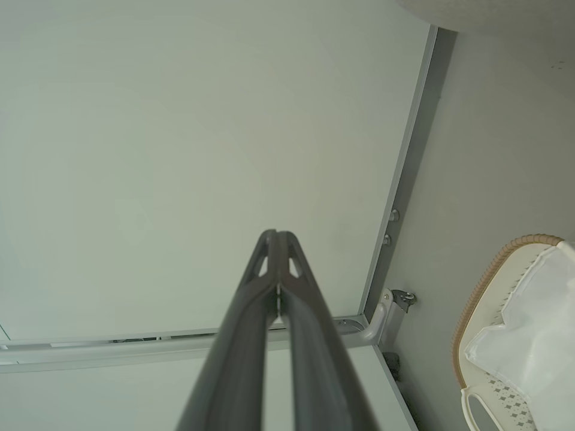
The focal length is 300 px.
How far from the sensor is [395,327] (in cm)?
91.2

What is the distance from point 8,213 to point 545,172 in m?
1.106

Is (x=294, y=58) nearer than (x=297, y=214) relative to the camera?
Yes

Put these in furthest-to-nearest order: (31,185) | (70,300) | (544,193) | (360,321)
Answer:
(360,321), (70,300), (31,185), (544,193)

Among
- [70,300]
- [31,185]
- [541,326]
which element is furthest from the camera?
[70,300]

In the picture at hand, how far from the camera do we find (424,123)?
0.768 m

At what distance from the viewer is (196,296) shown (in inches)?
33.71

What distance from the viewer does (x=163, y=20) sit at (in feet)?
1.853

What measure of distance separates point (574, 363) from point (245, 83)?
0.728 meters

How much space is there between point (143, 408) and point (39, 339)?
43.2 centimetres

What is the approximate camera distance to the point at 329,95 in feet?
2.214

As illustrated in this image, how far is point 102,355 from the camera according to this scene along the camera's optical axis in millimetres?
818

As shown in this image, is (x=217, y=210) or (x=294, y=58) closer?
(x=294, y=58)

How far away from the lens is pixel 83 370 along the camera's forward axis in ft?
2.540

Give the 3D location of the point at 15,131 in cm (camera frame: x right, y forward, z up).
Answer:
(-57.3, 57.1, 17.9)

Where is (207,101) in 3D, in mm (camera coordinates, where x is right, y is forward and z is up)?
(-176, 643, 250)

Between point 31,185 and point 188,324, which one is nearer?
point 31,185

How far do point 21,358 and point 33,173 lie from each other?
0.592 meters

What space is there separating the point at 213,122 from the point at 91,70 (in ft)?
0.843

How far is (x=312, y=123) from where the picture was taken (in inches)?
27.43

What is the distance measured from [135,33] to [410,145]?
667 millimetres

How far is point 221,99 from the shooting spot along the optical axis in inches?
25.42

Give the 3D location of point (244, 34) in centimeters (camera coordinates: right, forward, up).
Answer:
(-8.8, 60.0, 36.5)
